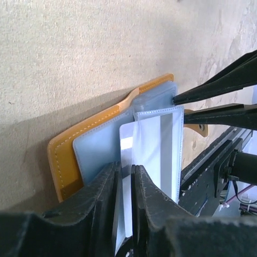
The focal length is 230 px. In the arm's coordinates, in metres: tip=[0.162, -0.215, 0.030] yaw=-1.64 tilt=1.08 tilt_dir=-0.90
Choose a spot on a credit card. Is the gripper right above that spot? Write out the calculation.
Credit card: at (125, 142)
Going straight down, the gripper lands at: (97, 160)
Offset right in the picture ≈ 0.004 m
Offset up in the picture ≈ 0.016 m
Picture right, in the arm's axes = (cos(yaw), sin(yaw)) = (cos(-1.64), sin(-1.64)) = (-0.069, -0.998)
Picture up, in the arm's axes = (-sin(yaw), cos(yaw)) = (0.998, -0.069)
Move = offset right × picture right + offset up × picture up = 0.004 × (-0.069, -0.998) + 0.016 × (0.998, -0.069) = (0.016, -0.005) m
Goal = tip + move = (0.162, -0.215) + (0.016, -0.005) = (0.178, -0.220) m
Length of the move = √(0.016² + (-0.005)²) = 0.017 m
Lined up (within 0.02 m)? 0.017 < 0.02, so yes
